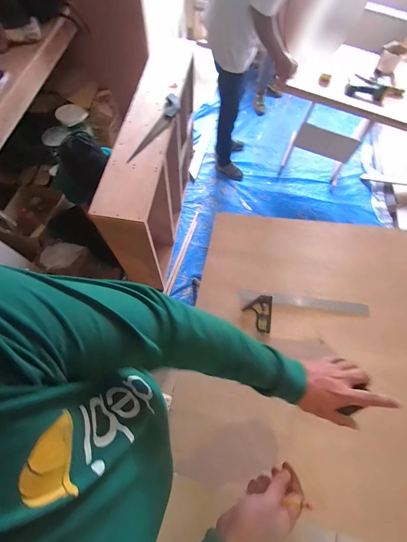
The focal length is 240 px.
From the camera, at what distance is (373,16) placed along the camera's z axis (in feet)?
4.34

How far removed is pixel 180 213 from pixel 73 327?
1550 mm

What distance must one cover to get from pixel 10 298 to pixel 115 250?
3.751ft

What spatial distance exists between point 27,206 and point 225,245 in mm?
1476

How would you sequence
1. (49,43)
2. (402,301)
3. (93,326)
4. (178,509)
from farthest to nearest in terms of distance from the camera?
(49,43) → (402,301) → (178,509) → (93,326)

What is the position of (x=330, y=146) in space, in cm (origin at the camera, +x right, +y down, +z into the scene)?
(92.6, -90.8, 171.6)

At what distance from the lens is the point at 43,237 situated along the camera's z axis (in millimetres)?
1391

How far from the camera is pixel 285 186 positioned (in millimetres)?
1920

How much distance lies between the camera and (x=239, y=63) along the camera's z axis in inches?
47.21

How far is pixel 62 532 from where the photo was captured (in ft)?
0.58

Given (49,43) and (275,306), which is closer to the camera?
(275,306)

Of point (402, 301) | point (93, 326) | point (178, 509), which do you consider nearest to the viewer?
point (93, 326)

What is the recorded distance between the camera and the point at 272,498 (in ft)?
1.12

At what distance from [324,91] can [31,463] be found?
1.88 metres

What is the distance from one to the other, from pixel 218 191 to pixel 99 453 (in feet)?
5.93

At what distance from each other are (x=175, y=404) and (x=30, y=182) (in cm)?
168.1

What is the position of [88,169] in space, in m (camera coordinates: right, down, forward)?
(-0.759, -0.675, 1.566)

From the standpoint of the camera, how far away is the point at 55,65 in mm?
1248

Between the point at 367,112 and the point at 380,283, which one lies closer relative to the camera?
the point at 380,283

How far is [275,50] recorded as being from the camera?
1.26 meters

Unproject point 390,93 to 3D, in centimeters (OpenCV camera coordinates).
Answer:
(104.4, -98.9, 131.8)

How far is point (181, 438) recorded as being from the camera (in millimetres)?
511

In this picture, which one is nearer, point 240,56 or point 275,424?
point 275,424
